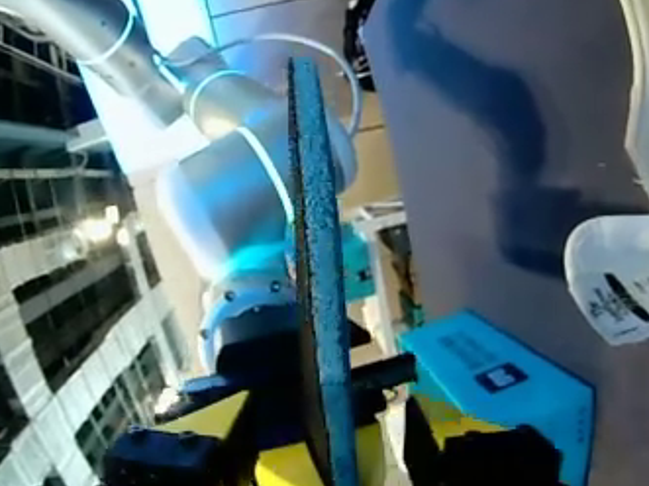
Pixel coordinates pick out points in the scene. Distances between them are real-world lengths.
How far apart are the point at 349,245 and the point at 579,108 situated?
5.690 ft

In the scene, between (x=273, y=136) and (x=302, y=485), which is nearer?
(x=302, y=485)

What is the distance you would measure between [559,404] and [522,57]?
1.234 ft

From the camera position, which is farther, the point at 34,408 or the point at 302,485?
the point at 34,408

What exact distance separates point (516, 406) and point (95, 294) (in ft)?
21.167

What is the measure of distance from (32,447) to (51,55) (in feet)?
18.371

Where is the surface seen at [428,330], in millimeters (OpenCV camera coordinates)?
(179, 151, 690)

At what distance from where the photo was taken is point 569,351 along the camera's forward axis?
1.363 feet

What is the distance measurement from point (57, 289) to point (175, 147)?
4.182 m

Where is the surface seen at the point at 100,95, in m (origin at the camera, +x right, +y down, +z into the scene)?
(-1.032, -0.678, 1.627)

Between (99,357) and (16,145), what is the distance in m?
3.238

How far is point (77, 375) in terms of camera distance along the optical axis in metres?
4.709

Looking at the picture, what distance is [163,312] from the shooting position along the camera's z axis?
674.9 centimetres

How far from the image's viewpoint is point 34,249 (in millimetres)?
4422

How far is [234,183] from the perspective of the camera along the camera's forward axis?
1.101 ft

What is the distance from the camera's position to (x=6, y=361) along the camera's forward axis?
3522 millimetres

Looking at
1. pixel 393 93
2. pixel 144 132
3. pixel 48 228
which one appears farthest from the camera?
pixel 48 228

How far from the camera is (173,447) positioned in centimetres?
7.8

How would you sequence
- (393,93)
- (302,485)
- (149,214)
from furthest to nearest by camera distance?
(149,214), (393,93), (302,485)

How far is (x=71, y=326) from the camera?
16.100 ft

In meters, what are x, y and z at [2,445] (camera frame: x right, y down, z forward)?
(-3.492, 2.202, 3.071)

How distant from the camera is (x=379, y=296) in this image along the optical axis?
2.071 metres

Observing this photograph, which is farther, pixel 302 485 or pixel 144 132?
pixel 144 132
